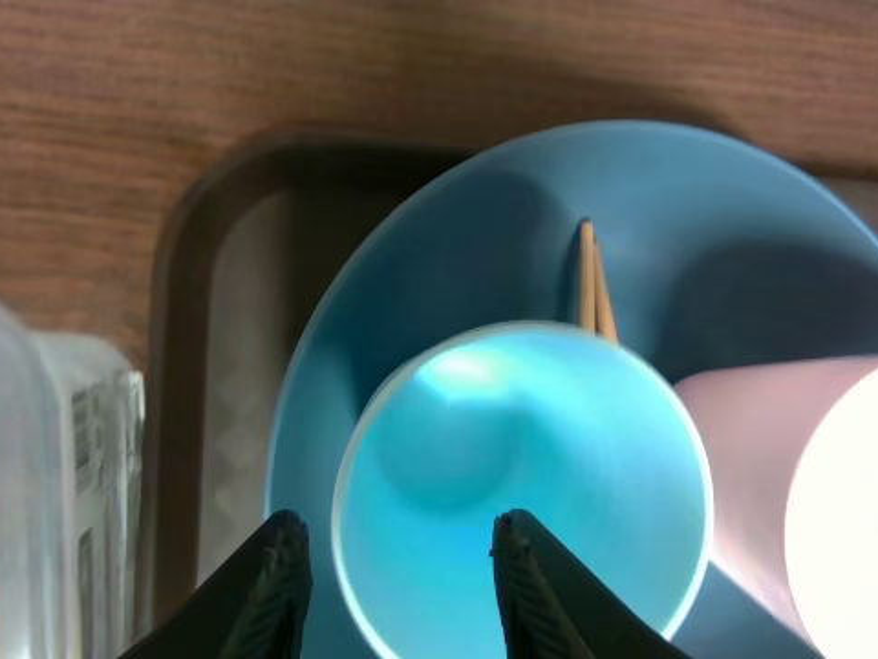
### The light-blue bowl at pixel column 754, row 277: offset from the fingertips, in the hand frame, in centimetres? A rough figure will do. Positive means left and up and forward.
(-12, 0, 11)

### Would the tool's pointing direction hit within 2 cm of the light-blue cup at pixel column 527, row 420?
No

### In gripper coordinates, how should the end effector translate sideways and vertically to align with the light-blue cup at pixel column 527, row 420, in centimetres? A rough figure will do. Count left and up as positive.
(-4, -4)

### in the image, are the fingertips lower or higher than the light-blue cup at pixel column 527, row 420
Lower

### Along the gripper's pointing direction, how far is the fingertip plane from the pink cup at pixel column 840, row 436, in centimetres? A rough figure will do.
3

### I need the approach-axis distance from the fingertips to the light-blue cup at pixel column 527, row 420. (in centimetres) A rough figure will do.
8

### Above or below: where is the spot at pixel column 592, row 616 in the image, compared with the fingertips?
Below

